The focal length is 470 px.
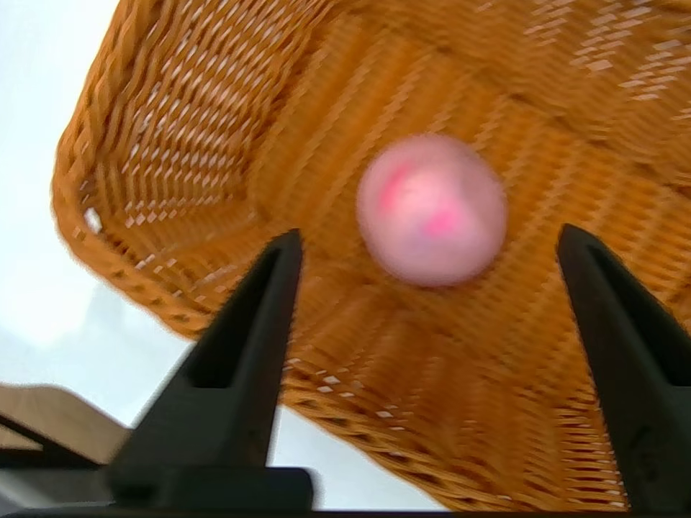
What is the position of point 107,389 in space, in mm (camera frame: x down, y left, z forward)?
(85, 154, 316)

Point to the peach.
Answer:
[432, 209]

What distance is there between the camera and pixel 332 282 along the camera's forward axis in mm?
251

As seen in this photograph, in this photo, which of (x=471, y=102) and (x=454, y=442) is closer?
(x=454, y=442)

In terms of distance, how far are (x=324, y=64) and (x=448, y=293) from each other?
14.8 cm

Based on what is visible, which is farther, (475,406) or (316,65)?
(316,65)

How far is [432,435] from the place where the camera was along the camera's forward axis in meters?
0.184

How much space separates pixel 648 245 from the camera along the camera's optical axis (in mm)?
224

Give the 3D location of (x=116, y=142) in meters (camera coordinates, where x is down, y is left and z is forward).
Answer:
(-0.051, 0.099, 0.212)

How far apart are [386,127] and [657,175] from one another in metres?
0.143

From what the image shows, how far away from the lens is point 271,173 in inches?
10.90

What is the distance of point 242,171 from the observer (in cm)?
27.6

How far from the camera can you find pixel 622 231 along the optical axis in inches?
8.97

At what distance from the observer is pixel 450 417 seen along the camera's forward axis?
7.79 inches

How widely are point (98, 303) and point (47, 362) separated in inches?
2.20

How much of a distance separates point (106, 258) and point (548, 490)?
7.87 inches

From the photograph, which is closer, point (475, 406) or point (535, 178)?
point (475, 406)

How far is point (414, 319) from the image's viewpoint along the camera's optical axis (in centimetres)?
25.2

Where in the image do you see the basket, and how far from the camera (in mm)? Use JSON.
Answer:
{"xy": [212, 144], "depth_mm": 252}
